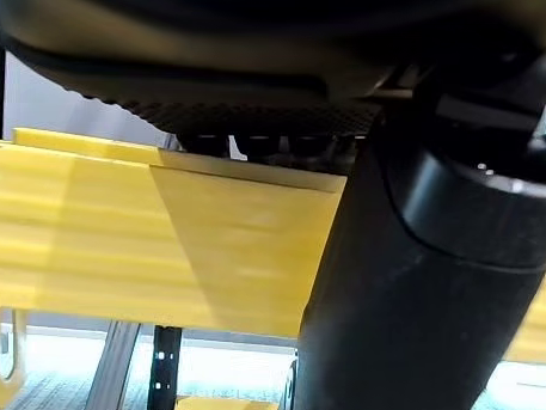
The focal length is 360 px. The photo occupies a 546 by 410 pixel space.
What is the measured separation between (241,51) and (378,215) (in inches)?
1.32

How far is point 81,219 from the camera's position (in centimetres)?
10.6

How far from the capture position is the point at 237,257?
0.361 feet

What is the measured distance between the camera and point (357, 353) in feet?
0.22

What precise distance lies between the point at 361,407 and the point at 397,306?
0.98 inches

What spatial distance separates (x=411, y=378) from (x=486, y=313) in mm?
18

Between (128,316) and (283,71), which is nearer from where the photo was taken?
(283,71)

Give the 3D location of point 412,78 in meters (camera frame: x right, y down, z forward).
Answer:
(0.022, -0.020, 0.057)

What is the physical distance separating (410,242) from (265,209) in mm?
56

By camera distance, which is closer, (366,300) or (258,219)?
(366,300)

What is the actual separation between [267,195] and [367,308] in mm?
52

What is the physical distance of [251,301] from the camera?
11.4 centimetres

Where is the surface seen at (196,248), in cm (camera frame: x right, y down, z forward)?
(-2.3, 1.3, 11.0)

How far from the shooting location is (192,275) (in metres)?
0.11

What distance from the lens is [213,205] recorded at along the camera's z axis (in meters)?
0.11

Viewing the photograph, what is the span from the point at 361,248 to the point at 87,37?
5.3 cm

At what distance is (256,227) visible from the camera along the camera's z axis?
0.11 m

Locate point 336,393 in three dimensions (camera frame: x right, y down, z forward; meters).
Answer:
(0.013, 0.038, 0.071)

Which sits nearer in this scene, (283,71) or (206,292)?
(283,71)

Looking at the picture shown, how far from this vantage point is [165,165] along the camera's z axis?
0.350ft

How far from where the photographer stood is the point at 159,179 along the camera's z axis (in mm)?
104
